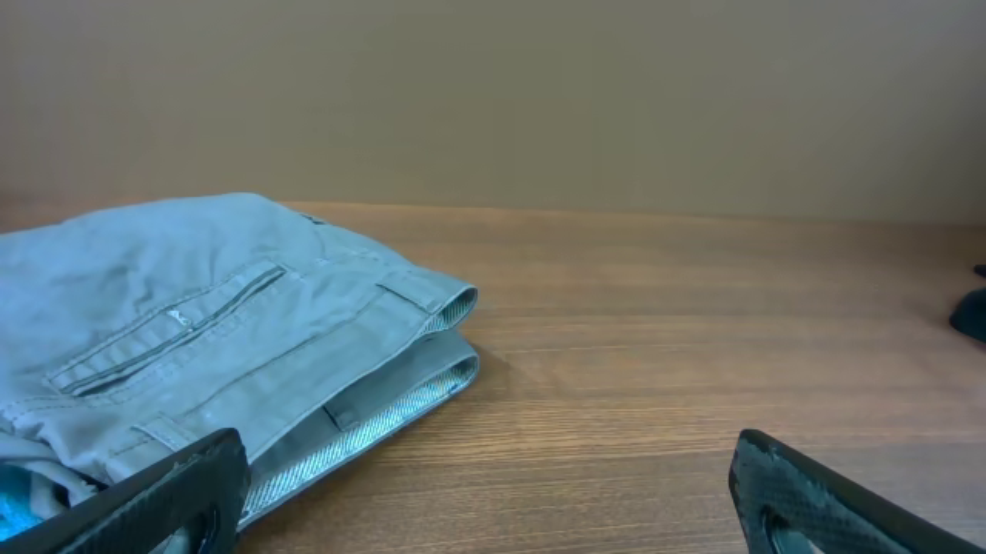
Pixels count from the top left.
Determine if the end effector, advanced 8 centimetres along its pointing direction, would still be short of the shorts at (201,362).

Yes.

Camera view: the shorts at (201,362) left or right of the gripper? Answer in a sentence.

The shorts at (201,362) are positioned to the gripper's left.

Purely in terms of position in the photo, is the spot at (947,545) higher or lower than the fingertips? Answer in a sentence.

In the photo, the spot at (947,545) appears lower than the fingertips.

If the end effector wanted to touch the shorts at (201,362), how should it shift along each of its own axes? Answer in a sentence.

In the tool frame, the offset from the fingertips to the shorts at (201,362) is 15.7 centimetres left, 8.5 centimetres down and 14.8 centimetres forward.

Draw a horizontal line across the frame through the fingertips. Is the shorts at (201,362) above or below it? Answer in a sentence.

In the frame, the shorts at (201,362) is above the fingertips.

